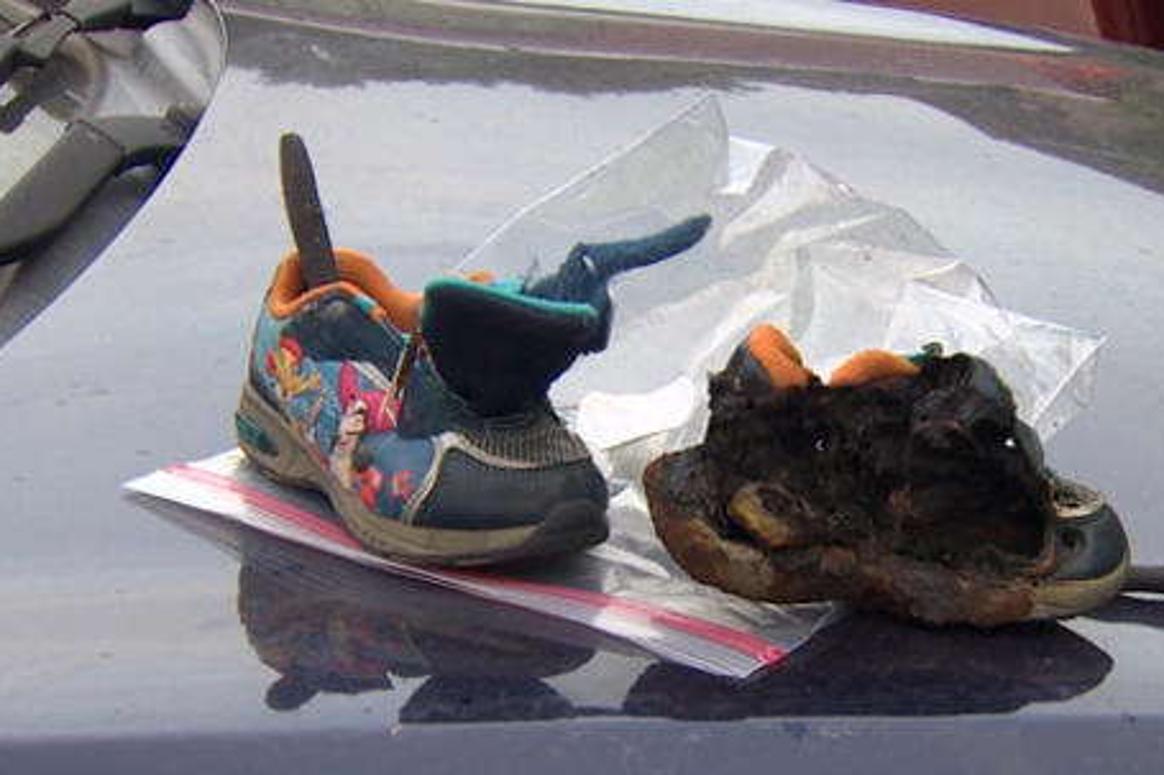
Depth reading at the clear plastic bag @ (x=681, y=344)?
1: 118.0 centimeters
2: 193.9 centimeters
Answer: 1
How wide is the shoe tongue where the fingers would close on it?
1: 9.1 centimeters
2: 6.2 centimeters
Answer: 2
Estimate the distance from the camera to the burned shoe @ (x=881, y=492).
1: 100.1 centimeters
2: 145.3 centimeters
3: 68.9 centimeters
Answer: 1
